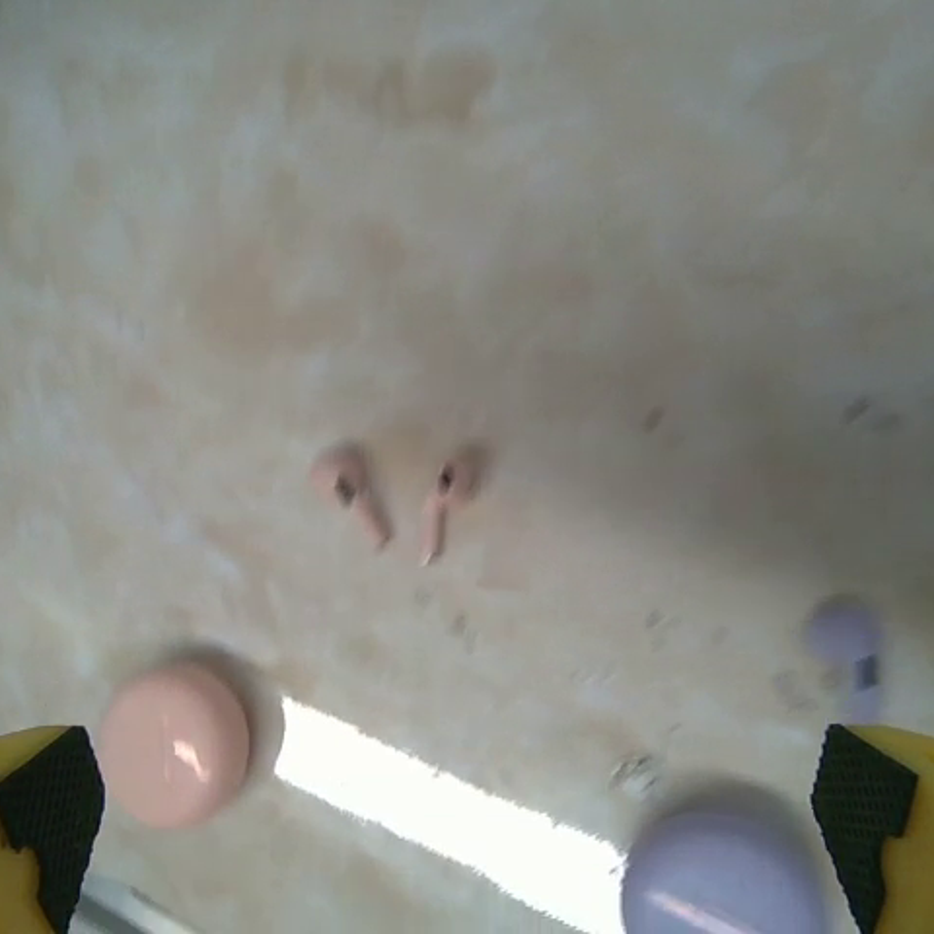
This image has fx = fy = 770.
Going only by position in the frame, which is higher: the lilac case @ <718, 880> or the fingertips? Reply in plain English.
The fingertips are higher in the frame.
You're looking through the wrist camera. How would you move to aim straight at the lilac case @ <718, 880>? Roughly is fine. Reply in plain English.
Along its own axes, the gripper should go toward the lilac case @ <718, 880> by 63 millimeters to the right and 95 millimeters down.
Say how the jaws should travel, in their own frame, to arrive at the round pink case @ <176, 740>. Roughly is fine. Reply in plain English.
The TCP reaches the round pink case @ <176, 740> after a tool-frame translation of 84 millimeters to the left, 99 millimeters down and 103 millimeters forward.
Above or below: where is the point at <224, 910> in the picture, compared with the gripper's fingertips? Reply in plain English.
In the picture, the point at <224, 910> is below the gripper's fingertips.
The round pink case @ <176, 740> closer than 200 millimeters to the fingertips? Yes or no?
Yes
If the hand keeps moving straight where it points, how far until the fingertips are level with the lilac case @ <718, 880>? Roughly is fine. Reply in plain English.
In the gripper's forward direction, the gap from the tips to the lilac case @ <718, 880> measures 53 millimeters.
